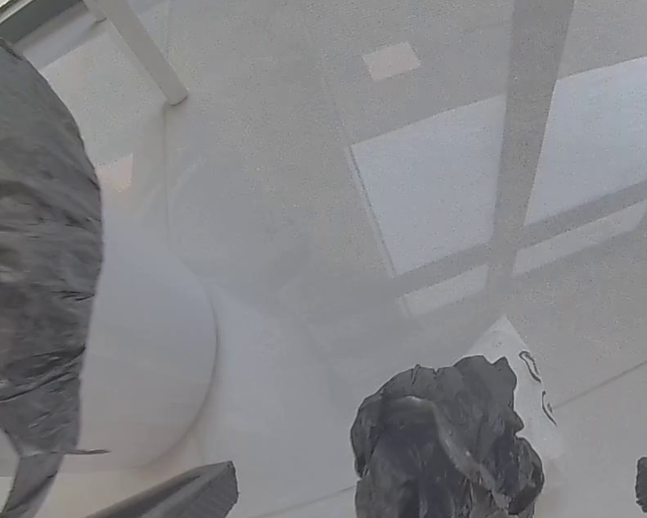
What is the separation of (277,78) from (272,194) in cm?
15.7

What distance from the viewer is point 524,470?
12.7 cm

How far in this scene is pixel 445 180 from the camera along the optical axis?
34.1 centimetres

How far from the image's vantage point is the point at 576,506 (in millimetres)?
215

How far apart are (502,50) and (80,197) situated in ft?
1.33

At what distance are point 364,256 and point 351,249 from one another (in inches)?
0.52

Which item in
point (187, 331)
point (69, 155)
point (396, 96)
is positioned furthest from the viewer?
point (396, 96)

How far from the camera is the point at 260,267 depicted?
36.2 cm

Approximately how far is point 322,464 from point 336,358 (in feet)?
0.25

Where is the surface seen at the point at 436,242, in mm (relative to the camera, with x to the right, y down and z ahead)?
(87, -13, 321)

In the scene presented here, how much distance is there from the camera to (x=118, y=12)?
0.38m

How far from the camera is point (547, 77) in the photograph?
0.36 m

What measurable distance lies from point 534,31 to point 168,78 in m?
0.41

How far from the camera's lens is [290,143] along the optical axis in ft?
1.35

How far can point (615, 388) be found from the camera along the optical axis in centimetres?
23.4

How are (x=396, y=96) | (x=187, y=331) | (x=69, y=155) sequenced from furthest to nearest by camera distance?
(x=396, y=96), (x=187, y=331), (x=69, y=155)

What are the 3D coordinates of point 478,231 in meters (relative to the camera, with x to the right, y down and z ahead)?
(0.119, -0.022, 0.313)

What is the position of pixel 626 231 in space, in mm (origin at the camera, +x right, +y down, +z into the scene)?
(234, -22, 273)

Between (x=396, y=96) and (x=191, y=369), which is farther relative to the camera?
(x=396, y=96)

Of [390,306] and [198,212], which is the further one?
[198,212]

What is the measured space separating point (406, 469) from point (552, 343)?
19.0 cm

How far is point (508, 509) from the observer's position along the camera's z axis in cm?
12.8

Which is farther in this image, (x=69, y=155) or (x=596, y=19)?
(x=596, y=19)
